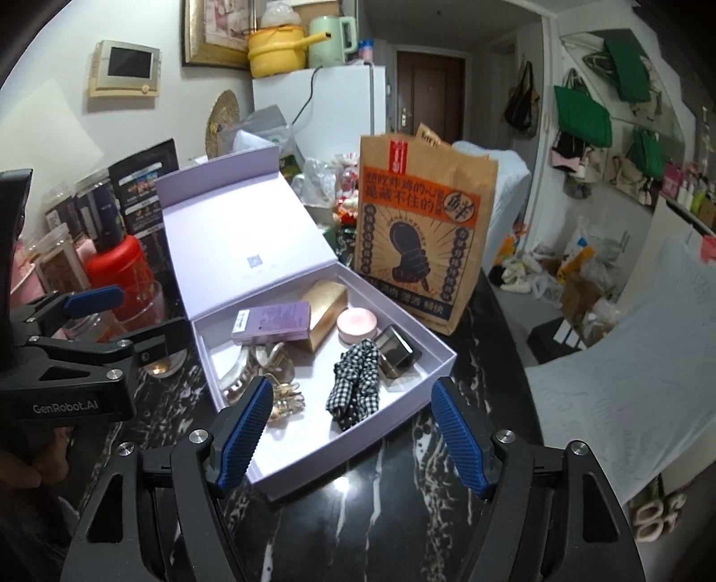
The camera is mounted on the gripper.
depth check: the point at [361, 263] vs the black marble tabletop at [358, 502], which is farther
Answer in a sentence. The point at [361, 263] is the farther one.
What's the range from the camera to the point at [164, 341] in cm? Answer in a sentence. It's about 11.3 cm away.
Distance of the point at [468, 381] from the lens in cm? Tell me briefly. About 29.4 cm.
how far away is the point at [164, 341] from the black marble tabletop at [358, 502]
In cm, please. Tell me briefly. Just about 20.4 cm.
